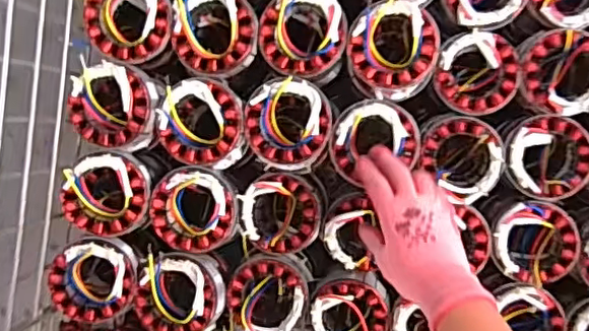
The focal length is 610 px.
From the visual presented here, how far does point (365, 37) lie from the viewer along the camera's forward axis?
23.35 inches

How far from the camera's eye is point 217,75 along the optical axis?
616mm

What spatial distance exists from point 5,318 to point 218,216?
8.37 inches

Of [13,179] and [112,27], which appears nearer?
[13,179]

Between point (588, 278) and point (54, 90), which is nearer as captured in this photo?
point (54, 90)

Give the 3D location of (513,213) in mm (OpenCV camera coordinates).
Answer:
(226, 50, 628)

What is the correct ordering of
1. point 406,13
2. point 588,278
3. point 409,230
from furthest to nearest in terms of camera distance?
point 588,278
point 406,13
point 409,230

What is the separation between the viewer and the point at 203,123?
0.682m

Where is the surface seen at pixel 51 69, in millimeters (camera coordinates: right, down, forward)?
(-226, -89, 564)

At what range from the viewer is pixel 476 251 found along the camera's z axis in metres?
0.638

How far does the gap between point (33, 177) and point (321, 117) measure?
27.5 centimetres

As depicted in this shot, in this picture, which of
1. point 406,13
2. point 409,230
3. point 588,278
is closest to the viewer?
point 409,230

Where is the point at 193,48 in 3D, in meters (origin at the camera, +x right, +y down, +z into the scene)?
(-0.101, -0.118, 0.610)

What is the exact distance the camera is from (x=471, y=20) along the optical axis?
2.030 feet

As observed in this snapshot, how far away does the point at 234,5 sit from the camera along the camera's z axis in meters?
0.589

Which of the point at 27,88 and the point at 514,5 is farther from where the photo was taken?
the point at 514,5

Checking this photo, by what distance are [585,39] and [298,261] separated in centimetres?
37.7

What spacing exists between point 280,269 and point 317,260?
3.65 inches

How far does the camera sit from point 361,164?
1.885 feet

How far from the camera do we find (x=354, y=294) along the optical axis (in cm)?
63.8

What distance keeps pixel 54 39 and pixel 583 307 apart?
1.959 feet

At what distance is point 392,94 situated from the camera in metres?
0.621

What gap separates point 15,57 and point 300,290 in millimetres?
354
